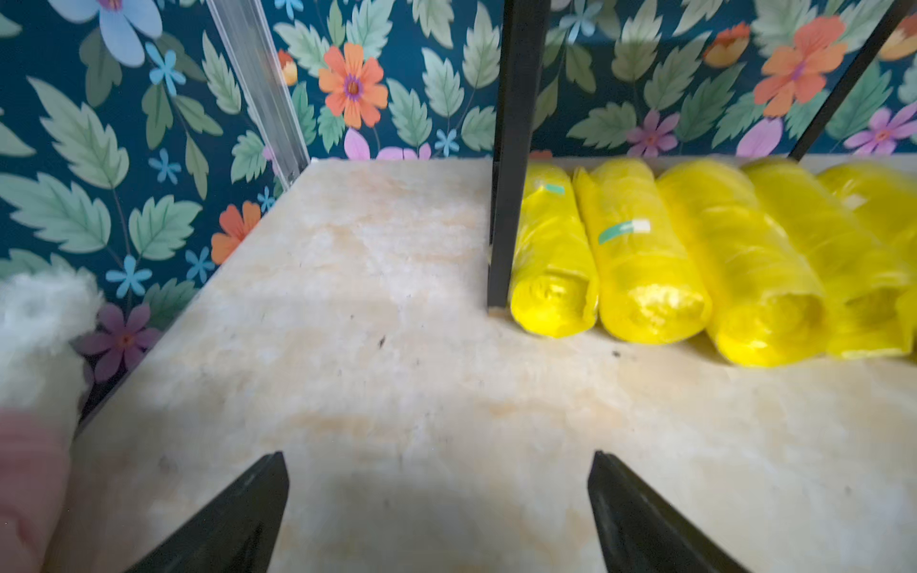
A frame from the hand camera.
the shelved yellow roll at (654, 301) left-right relation to gripper:
right
the shelved yellow roll at (654, 301) up/down offset (gripper frame):
5 millimeters up
